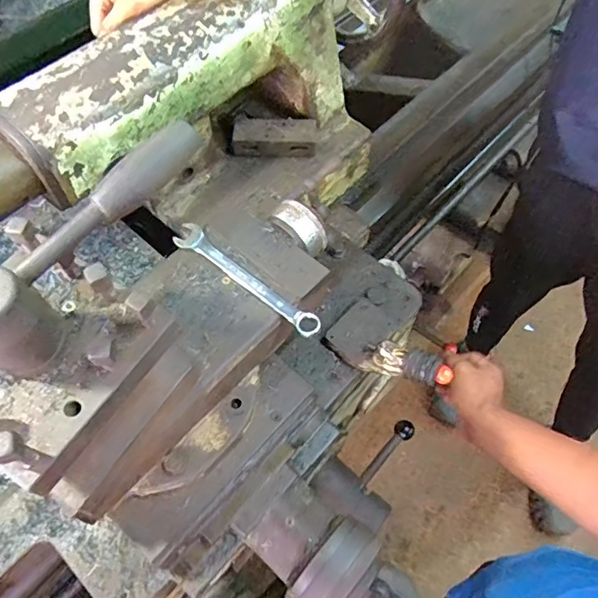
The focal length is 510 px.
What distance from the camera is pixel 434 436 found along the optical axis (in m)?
1.416

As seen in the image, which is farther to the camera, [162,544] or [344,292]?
[344,292]

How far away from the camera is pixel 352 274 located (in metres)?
0.650

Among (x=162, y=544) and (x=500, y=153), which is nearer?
(x=162, y=544)

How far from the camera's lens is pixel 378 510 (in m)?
0.676

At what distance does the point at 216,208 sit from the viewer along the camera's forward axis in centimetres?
66.0

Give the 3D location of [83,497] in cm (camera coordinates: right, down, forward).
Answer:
(-16.0, 14.8, 38.1)

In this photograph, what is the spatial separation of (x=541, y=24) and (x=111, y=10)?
0.872 metres

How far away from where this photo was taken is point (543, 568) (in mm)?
551

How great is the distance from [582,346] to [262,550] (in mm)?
768

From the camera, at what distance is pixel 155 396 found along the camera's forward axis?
41.4cm

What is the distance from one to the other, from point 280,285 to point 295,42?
1.061 ft

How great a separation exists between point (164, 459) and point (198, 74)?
0.398 m

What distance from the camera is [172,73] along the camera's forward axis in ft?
1.728

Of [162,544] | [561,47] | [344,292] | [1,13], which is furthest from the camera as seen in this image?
[1,13]

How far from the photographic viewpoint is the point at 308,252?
1.777 feet

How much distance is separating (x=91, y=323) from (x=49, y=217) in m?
0.349

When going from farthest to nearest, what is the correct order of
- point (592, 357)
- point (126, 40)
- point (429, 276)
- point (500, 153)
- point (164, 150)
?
point (429, 276), point (500, 153), point (592, 357), point (126, 40), point (164, 150)

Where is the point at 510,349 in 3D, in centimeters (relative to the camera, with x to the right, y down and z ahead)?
(65.8, 15.6, 159.1)

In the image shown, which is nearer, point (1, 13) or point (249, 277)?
point (249, 277)

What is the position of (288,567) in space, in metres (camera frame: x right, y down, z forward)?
(-0.009, 0.253, 0.482)

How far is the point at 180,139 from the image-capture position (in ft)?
1.090

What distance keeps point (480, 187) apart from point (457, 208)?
0.075 metres
